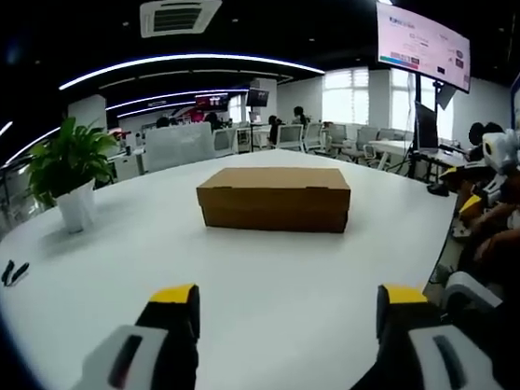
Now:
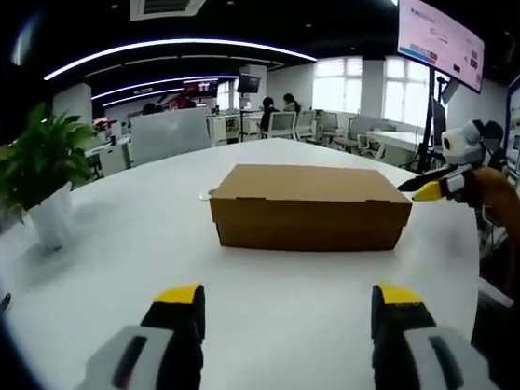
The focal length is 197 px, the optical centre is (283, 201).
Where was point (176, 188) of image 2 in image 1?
[181, 189]
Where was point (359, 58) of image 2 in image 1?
[365, 69]
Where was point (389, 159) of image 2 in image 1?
[394, 168]
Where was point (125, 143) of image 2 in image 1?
[139, 153]
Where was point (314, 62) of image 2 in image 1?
[322, 74]
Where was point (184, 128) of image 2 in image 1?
[193, 140]
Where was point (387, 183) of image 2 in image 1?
[339, 176]
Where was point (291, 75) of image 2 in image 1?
[300, 88]
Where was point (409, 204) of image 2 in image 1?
[348, 190]
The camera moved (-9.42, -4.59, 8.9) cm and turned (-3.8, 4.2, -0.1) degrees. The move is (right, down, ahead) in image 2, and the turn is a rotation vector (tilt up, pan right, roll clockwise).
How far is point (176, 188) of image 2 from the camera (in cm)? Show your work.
In image 1: (181, 189)
Lens distortion: too large to triangulate
Estimated depth ≈ 51.3 cm
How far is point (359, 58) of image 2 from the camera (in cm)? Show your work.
In image 1: (365, 69)
Lens distortion: too large to triangulate
Estimated depth ≈ 406.6 cm
